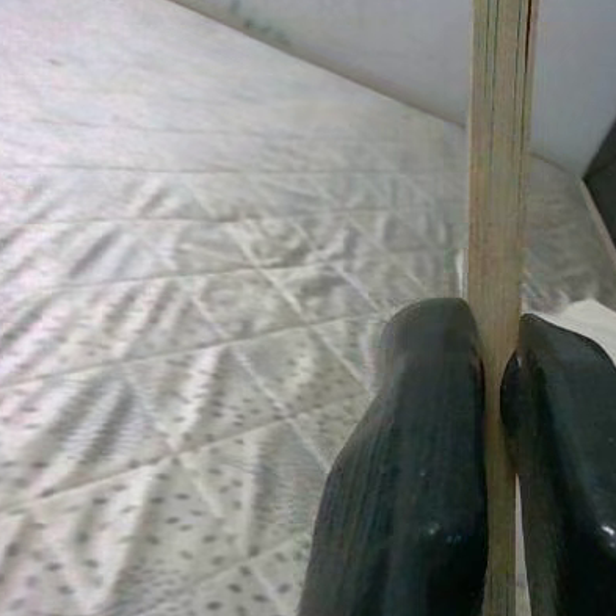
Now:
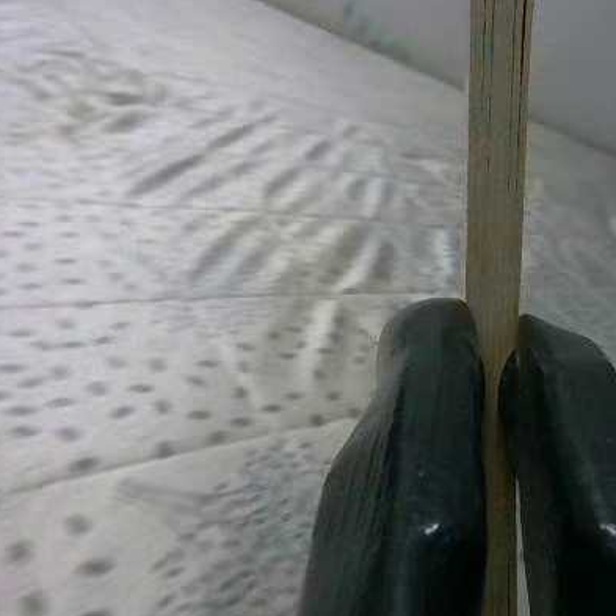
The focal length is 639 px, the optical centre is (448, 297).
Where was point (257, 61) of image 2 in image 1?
[69, 101]
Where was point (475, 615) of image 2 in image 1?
on the gripper
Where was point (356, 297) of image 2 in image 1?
[56, 493]
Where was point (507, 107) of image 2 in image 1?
moved
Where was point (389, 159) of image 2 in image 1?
[190, 236]
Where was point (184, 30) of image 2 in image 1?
out of view
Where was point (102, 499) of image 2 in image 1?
out of view
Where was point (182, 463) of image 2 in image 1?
out of view
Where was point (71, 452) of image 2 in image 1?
out of view
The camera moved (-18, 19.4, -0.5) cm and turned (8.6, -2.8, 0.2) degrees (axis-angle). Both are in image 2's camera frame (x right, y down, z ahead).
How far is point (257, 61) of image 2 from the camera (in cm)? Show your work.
In image 1: (69, 101)
Lens distortion: small
With the camera's turn undone = (69, 101) rotated by (-8.6, 2.8, -0.2) degrees = (121, 207)
Disparity in y = 207 − 61 = 146 px
Pixels from centre = 207 − 297 = -90 px
Depth = (focal length × move down − pixels from centre × move ahead) ÷ disparity = (639 × 19.4 − (-90) × (-0.5)) ÷ 146 = (12396.6 − 45) ÷ 146 = 12351.6 ÷ 146 = 84.6 cm
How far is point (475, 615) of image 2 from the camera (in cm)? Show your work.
In image 1: it moves with the camera, so can't triangulate
Depth ≈ 6.2 cm
